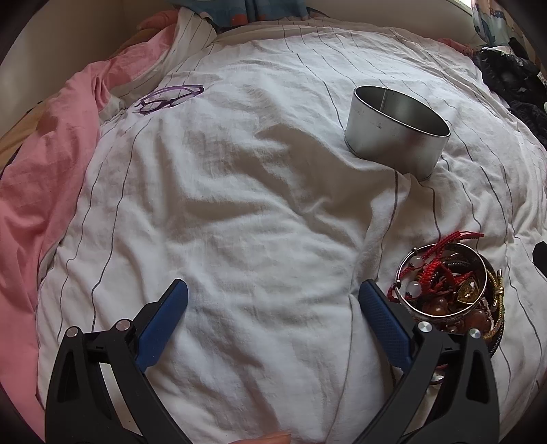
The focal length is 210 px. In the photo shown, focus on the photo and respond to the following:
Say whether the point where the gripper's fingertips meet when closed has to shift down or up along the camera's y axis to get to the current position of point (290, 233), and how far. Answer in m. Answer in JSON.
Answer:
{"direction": "up", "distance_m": 0.029}

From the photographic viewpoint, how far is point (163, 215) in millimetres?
144

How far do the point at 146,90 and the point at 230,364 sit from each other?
1.736 ft

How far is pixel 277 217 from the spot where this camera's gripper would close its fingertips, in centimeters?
3.9

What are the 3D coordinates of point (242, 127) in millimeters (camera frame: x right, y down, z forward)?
(-27, -85, 173)

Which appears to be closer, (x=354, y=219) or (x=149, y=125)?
(x=354, y=219)

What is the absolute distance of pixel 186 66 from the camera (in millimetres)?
391

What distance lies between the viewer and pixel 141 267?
0.421 ft

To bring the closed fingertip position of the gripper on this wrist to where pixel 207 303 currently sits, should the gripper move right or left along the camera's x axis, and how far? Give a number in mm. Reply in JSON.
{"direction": "left", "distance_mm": 36}

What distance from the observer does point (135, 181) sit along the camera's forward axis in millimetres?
162

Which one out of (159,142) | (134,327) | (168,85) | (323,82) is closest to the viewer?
(134,327)

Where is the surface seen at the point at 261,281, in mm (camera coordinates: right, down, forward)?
(-6, 32, 111)

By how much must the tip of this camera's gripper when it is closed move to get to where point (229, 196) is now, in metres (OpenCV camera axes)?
(-0.030, -0.053, 0.013)

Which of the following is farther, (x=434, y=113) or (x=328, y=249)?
(x=434, y=113)

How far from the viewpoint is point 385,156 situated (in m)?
0.142

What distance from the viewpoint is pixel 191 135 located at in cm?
17.8

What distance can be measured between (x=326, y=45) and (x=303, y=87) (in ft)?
1.197

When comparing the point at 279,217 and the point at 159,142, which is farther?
the point at 159,142

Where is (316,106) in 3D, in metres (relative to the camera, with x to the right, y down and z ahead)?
(0.047, -0.127, 0.201)

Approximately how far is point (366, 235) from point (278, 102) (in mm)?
143

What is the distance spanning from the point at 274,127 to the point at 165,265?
0.134 m

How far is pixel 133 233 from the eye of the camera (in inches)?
5.56

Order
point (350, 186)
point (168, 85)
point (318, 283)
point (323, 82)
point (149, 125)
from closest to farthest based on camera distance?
point (318, 283)
point (350, 186)
point (149, 125)
point (323, 82)
point (168, 85)

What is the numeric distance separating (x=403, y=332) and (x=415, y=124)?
0.665ft

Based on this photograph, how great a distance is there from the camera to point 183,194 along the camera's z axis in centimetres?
14.7

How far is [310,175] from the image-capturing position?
144 mm
